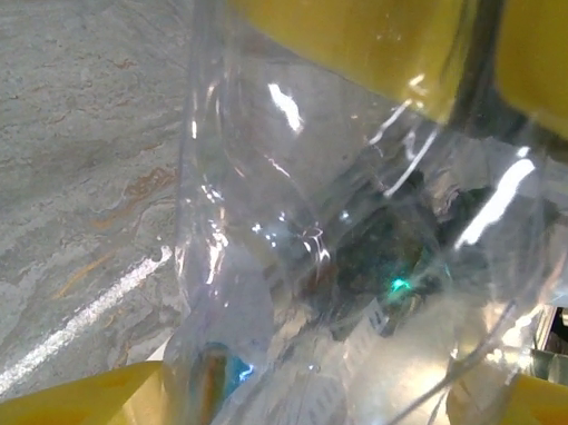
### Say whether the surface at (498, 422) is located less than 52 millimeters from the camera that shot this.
no

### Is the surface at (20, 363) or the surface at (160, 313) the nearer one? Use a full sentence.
Between the surface at (160, 313) and the surface at (20, 363), the nearer to the camera turns out to be the surface at (20, 363).

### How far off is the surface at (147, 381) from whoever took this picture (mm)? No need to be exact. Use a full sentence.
The range from the camera to the surface at (147, 381) is 81 millimeters.

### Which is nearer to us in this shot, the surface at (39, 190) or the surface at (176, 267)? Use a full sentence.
In this photo, of the surface at (39, 190) and the surface at (176, 267), the one closer to the camera is the surface at (39, 190).

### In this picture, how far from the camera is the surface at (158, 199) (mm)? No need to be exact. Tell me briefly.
The depth of the surface at (158, 199) is 262 millimeters.

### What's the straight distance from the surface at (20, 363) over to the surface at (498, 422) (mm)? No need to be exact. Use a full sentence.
The segment joining the surface at (20, 363) and the surface at (498, 422) has a length of 218 millimeters.

